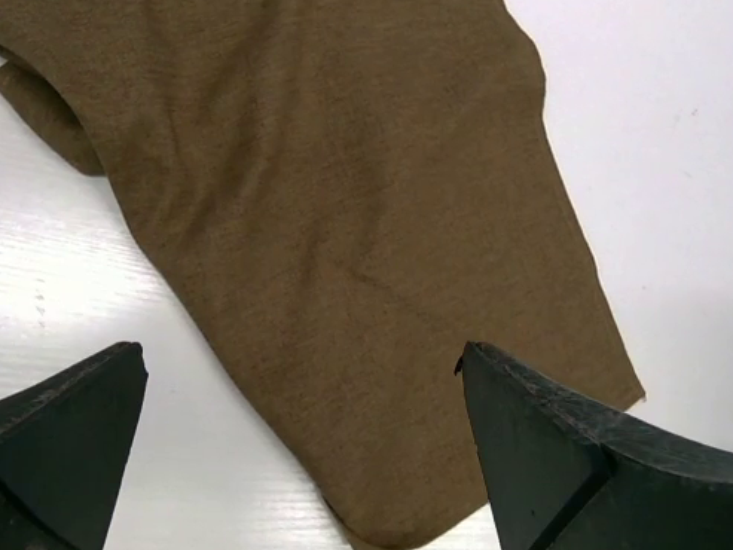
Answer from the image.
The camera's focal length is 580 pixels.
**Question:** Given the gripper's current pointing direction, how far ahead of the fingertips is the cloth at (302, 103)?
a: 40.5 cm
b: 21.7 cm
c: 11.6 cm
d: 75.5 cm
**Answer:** b

